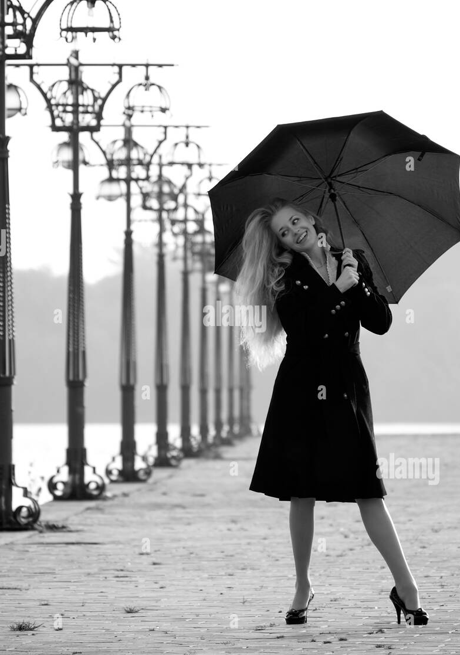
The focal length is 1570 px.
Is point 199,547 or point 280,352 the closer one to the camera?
point 280,352

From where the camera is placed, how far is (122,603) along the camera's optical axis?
29.8ft

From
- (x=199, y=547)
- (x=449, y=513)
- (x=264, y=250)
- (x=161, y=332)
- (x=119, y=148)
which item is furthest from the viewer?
(x=161, y=332)

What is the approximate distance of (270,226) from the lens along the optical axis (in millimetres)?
7829

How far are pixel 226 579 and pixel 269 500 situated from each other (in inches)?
395

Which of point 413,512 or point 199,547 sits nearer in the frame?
point 199,547

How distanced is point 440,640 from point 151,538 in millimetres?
6902

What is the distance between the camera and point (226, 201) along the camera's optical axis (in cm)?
812

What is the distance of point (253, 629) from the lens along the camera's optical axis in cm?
781

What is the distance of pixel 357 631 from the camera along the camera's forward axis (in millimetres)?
7690

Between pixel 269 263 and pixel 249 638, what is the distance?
1.83 meters

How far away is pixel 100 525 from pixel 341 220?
26.6 ft

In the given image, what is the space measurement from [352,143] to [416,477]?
21.0 meters

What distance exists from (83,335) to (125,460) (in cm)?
583

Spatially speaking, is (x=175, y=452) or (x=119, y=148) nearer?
(x=119, y=148)

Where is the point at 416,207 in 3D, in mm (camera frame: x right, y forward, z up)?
(979, 8231, 632)

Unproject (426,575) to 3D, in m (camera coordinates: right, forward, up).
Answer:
(1.30, 10.35, -1.64)

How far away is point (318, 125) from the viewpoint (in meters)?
7.79

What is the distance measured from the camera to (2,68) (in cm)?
1436

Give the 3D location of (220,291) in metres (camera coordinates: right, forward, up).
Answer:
(-0.36, 58.64, 1.36)

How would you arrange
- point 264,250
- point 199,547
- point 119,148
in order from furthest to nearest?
point 119,148 → point 199,547 → point 264,250

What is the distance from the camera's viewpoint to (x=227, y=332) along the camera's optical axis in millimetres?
62814

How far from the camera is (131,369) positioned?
25.4 meters
